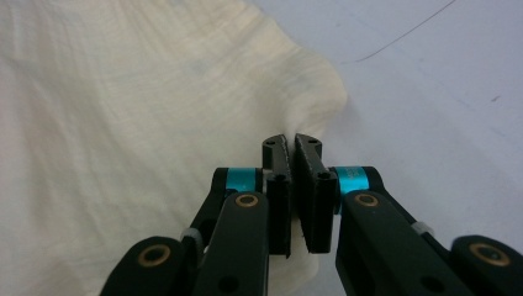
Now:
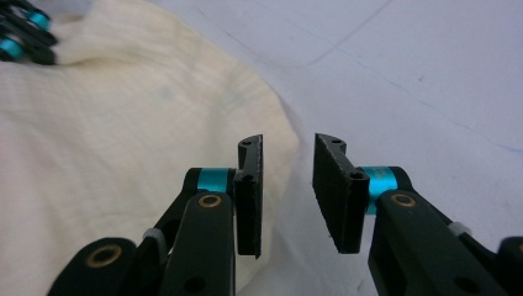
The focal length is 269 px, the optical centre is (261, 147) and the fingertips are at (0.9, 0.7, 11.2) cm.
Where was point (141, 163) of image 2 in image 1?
[159, 145]
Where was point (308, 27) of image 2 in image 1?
[362, 15]
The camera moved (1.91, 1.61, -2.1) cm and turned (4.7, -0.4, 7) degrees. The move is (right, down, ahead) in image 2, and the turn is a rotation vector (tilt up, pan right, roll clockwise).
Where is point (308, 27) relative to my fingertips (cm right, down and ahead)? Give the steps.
Same point in image 1: (362, 15)
Lens distortion: small
Without the rotation = (362, 15) rotated by (-4.7, 0.4, -7) degrees = (345, 30)
Parallax in x = 345 - 308 = 37 px
Pixels from centre = 345 - 261 = 84 px
Depth = (focal length * move right - pixels from centre * move ahead) / parallax = (269 * 1.91 - 84 * (-2.1)) / 37 = (513.79 - (-176.4)) / 37 = 690.19 / 37 = 18.7 cm
Right of the camera = (x - centre x) * depth / focal length = (308 - 261) * 18.7 / 269 = 3.3 cm
Down from the camera = (y - centre y) * depth / focal length = (27 - 147) * 18.7 / 269 = -8.3 cm
From the fingertips = (right, down, depth) - fingertips = (3.3, -8.3, 18.7) - (0.9, 0.7, 11.2) = (2.4, -9.0, 7.5) cm
Between the fingers? no
